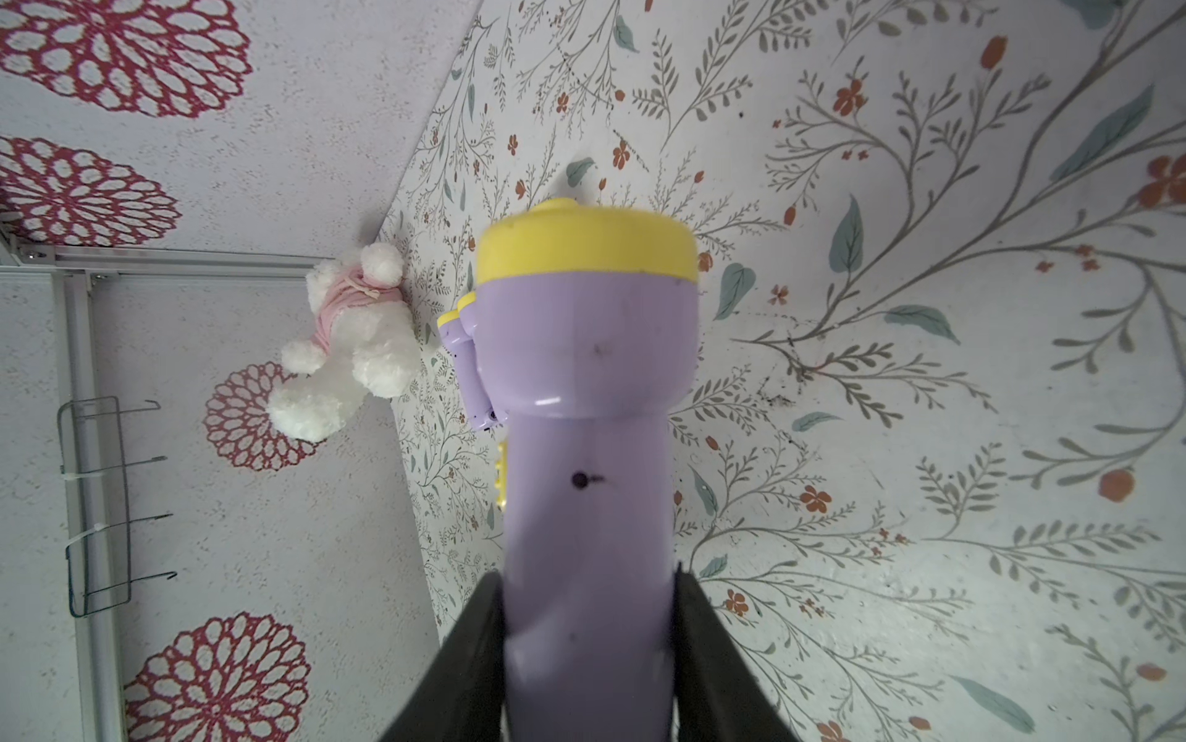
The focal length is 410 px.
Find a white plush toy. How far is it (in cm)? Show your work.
Pixel: (360, 357)
Endpoints: (324, 438), (387, 244)
Span in pixels = √((387 - 324)² + (438 - 244)²) = 204 px
True span ≈ 25.4 cm
Depth = focal length · true span / span in pixels = 410 · 25.4 / 204 = 51.0 cm
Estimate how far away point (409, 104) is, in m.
0.53
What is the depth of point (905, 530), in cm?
19.2
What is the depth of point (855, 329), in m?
0.20
